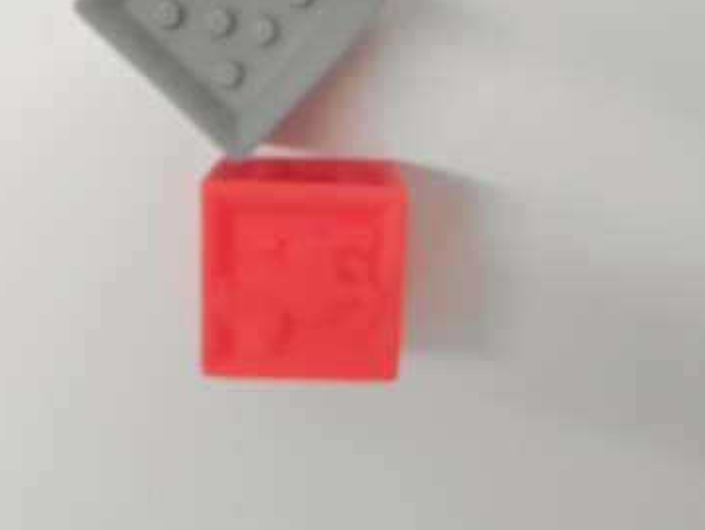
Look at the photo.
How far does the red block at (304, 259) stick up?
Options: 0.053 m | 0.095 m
0.053 m
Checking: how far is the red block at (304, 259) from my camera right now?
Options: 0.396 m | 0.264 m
0.264 m
